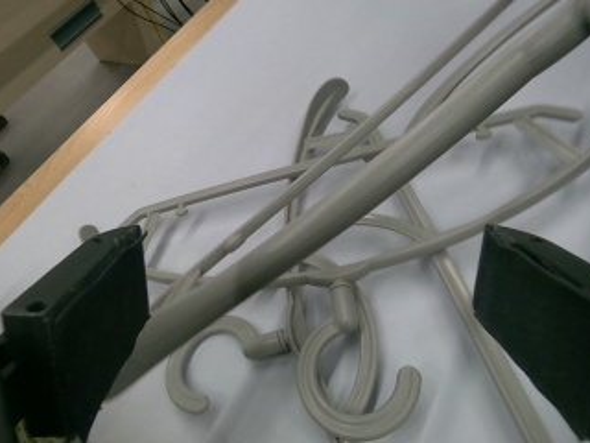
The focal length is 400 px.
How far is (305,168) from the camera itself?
31.4 cm

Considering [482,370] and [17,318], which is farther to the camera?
[482,370]

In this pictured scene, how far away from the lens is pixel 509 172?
0.928 ft

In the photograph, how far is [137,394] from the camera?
0.256 meters

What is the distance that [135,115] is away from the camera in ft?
1.479

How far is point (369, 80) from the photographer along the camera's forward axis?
37.8 centimetres

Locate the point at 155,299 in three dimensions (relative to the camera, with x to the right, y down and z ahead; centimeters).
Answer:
(-10.5, 5.9, 29.5)

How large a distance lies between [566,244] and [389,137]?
144mm

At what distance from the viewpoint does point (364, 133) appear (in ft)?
1.037

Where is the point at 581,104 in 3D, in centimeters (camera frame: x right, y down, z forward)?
(20.6, -8.5, 30.0)

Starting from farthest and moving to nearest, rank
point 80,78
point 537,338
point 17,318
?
point 80,78 > point 537,338 > point 17,318

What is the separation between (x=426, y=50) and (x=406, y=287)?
243 millimetres

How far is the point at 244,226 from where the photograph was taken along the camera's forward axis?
0.293 metres

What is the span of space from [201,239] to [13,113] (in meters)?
2.099

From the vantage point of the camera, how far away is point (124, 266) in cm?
8.2

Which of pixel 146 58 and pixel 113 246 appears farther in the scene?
pixel 146 58

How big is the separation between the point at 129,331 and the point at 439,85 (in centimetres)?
33.9
